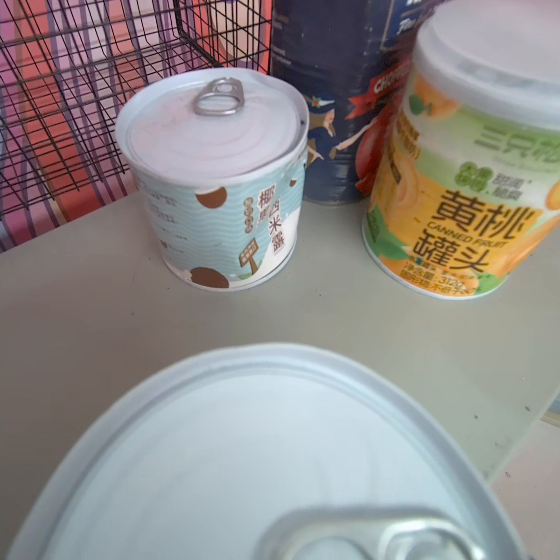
Q1. Q: distance between the white-lidded can at <211, 129> and the lid at <559, 65>?
(1) 217 millimeters
(2) 108 millimeters
A1. 2

Q2. Edge to edge, how wide is the white-lidded can at <211, 129>?
(1) 33 millimeters
(2) 65 millimeters
(3) 127 millimeters
(4) 248 millimeters
A2. 2

Q3. the depth at the lid at <559, 65>?
(1) 86 millimeters
(2) 162 millimeters
(3) 302 millimeters
(4) 46 millimeters
A3. 1

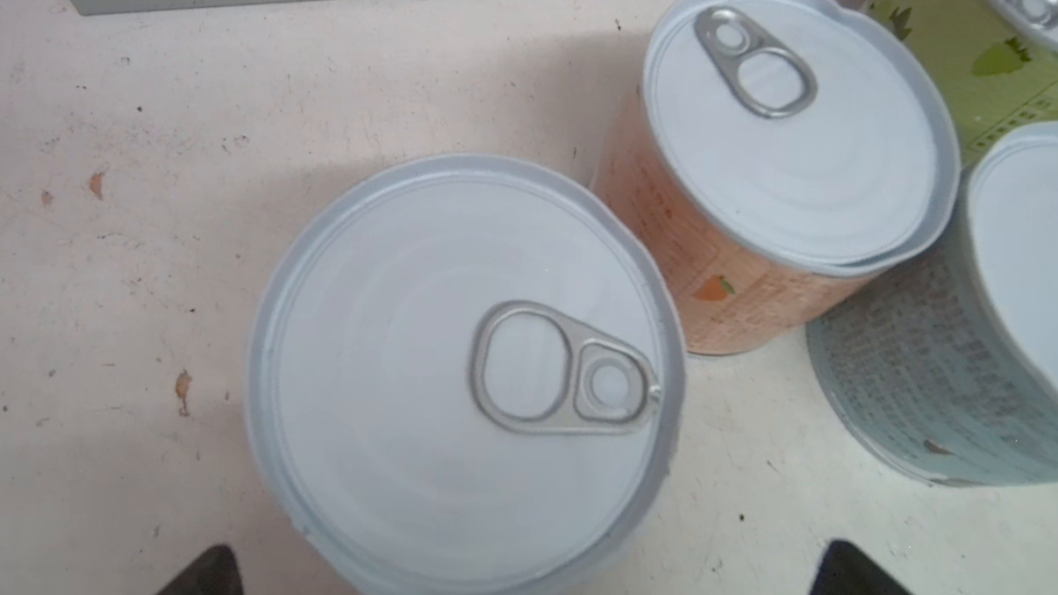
Q4. Edge to edge, how wide is the lid at <464, 399>?
(1) 141 millimeters
(2) 73 millimeters
(3) 274 millimeters
A4. 2

Q5. the depth at the lid at <464, 399>?
(1) 100 millimeters
(2) 63 millimeters
A5. 1

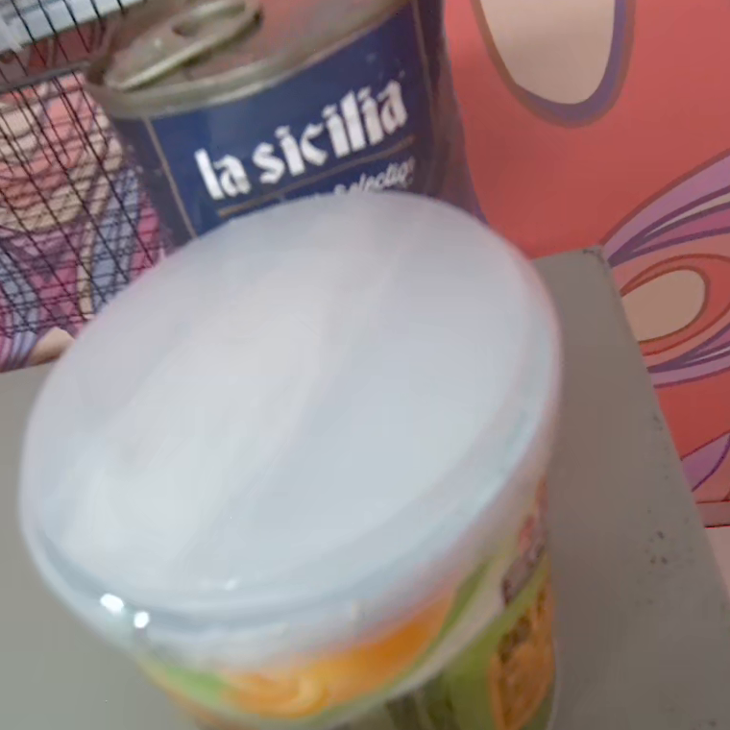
Q6. Edge to edge, how wide is the white can lid at <298, 409>?
(1) 69 millimeters
(2) 46 millimeters
A6. 1

Q7. the depth at the taller dark-blue tomato can at <273, 89>?
(1) 105 millimeters
(2) 14 millimeters
(3) 27 millimeters
(4) 54 millimeters
A7. 1

